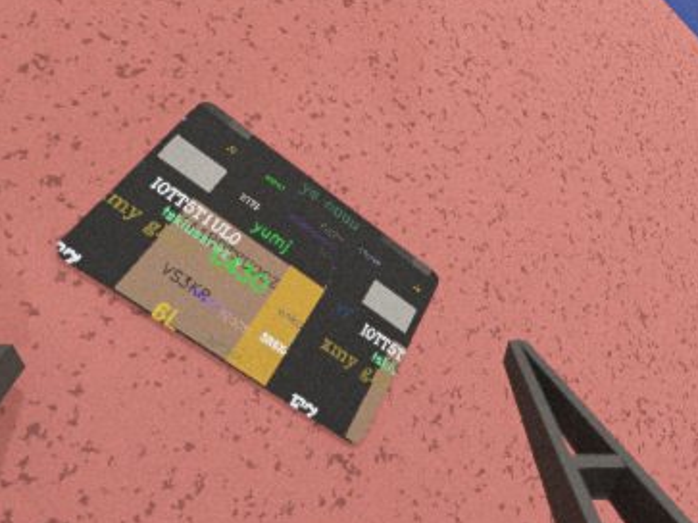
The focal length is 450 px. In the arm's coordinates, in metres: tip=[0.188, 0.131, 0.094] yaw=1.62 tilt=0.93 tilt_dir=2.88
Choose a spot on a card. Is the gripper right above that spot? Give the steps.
Card: at (258, 268)
Going straight down, the gripper lands at: (247, 356)
Gap right in the image: about 0.001 m
Gap up in the image: about 0.022 m
Image right, in the arm's axes = (cos(yaw), sin(yaw)) = (cos(1.62), sin(1.62)) = (-0.049, 0.999)
Image up, in the arm's axes = (-sin(yaw), cos(yaw)) = (-0.999, -0.049)
Move = gap right * image right + gap up * image up = 0.001 * (-0.049, 0.999) + 0.022 * (-0.999, -0.049) = (-0.022, 0.000) m
Target = tip + move = (0.188, 0.131) + (-0.022, 0.000) = (0.166, 0.131) m
Length of the move = sqrt((-0.022)^2 + 0.000^2) = 0.022 m
Lined up (within 0.02 m)? 0.022 >= 0.02, so no
